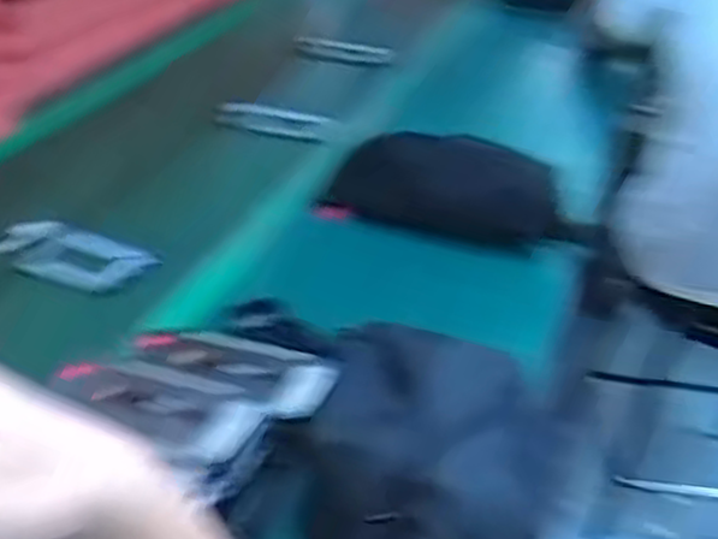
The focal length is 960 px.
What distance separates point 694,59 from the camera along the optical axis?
152.6 cm

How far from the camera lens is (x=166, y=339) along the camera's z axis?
776 mm

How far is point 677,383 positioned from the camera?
2025 mm

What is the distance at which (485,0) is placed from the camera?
1799mm

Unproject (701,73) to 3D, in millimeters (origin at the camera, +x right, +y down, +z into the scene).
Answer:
(537, -306, 1523)

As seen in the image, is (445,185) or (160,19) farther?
(160,19)

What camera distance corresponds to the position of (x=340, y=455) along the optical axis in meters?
0.634

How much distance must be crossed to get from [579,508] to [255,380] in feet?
3.880

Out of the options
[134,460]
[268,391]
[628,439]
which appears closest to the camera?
[134,460]

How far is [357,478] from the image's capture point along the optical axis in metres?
0.604

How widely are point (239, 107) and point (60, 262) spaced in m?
0.497

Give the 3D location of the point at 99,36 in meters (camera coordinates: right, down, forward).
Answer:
(-0.482, -0.432, 1.777)

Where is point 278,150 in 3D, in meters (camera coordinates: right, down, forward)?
(-0.113, -0.165, 1.342)

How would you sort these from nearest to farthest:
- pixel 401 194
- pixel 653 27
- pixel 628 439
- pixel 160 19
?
pixel 401 194 < pixel 653 27 < pixel 160 19 < pixel 628 439

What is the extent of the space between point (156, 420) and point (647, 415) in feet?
5.249

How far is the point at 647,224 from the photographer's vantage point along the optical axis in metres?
1.486

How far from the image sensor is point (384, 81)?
67.24 inches

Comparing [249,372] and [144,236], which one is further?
[144,236]

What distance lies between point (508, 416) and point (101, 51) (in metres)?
1.395

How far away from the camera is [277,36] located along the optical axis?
5.195ft

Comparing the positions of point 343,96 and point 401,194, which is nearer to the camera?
point 401,194

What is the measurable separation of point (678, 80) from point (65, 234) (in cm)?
100.3

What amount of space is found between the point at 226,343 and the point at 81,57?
1192 mm
